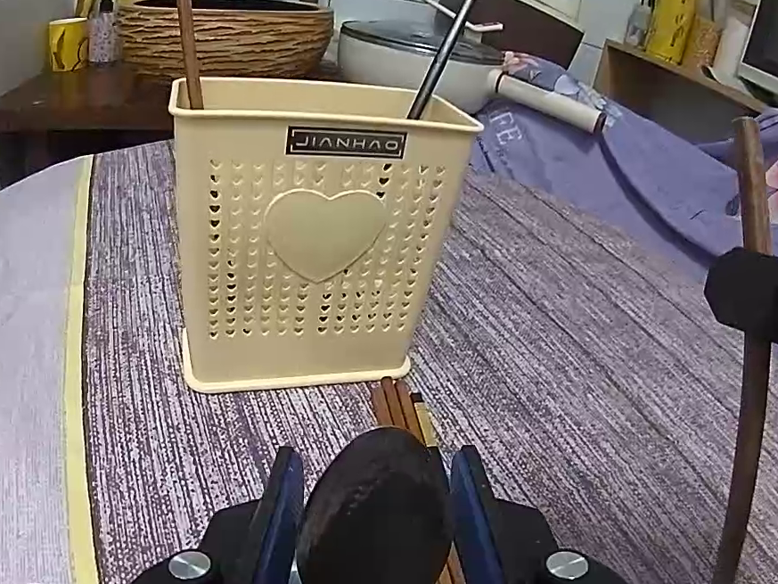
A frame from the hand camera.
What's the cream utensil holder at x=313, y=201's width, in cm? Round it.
13 centimetres.

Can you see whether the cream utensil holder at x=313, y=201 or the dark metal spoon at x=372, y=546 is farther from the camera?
The cream utensil holder.

